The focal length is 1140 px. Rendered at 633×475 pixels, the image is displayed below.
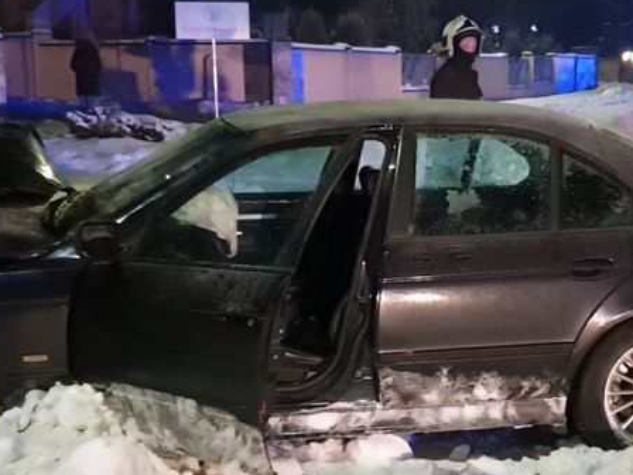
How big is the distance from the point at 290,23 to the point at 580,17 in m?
22.0

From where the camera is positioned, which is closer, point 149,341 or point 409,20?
point 149,341

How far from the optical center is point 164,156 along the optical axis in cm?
539

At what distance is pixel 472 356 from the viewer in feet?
15.6

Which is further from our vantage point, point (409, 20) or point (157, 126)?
point (409, 20)

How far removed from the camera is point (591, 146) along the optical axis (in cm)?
504

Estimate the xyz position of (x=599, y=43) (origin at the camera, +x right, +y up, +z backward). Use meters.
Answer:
(15.84, 10.86, -63.16)

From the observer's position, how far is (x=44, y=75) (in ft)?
106

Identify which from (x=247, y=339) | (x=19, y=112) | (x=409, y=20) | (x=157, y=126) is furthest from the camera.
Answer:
(x=409, y=20)

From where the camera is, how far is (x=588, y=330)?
4.82 metres

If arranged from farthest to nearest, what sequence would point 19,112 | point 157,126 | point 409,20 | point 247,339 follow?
point 409,20, point 19,112, point 157,126, point 247,339

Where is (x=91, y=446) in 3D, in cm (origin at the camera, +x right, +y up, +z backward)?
(-74, -69, -383)

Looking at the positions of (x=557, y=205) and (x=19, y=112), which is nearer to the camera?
(x=557, y=205)

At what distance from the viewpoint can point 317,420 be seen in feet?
15.3

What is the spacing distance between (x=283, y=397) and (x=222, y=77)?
24.6 meters

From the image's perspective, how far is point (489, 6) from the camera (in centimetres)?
5611

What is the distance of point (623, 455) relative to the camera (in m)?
4.55

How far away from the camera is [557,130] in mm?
5047

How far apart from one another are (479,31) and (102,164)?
29.6 feet

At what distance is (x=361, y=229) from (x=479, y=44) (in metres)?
4.43

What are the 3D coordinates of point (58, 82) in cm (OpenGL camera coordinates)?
(-705, 424, -3225)

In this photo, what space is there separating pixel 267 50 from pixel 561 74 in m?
20.8

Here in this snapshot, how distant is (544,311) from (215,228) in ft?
4.80
